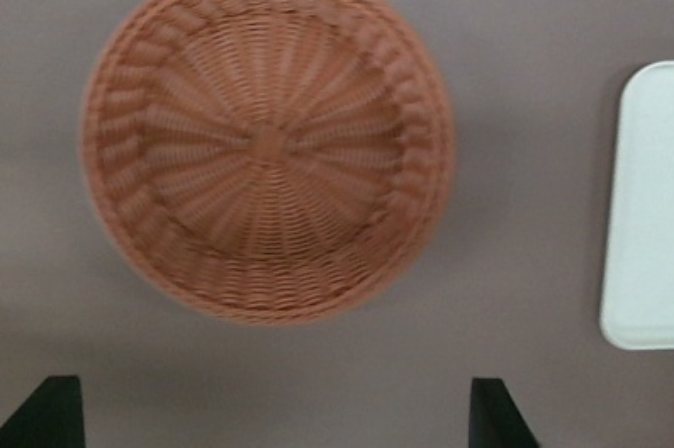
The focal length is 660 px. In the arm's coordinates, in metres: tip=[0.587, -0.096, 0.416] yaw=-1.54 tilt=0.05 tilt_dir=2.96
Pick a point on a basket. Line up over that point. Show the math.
Basket: pixel (267, 143)
Spot straight below the gripper: (318, 135)
Gap right in the image ≈ -0.043 m
Gap up in the image ≈ -0.006 m
Image right, in the arm's axes = (cos(yaw), sin(yaw)) = (cos(-1.54), sin(-1.54)) = (0.031, -1.000)
Image up, in the arm's axes = (-sin(yaw), cos(yaw)) = (1.000, 0.031)
Move = gap right × image right + gap up × image up = -0.043 × (0.031, -1.000) + (-0.006) × (1.000, 0.031) = (-0.007, 0.043) m
New position = tip + move = (0.587, -0.096) + (-0.007, 0.043) = (0.580, -0.053) m
Distance to move = √((-0.007)² + 0.043²) = 0.044 m
Lined up already (within 0.02 m)? 0.044 ≥ 0.02, so no
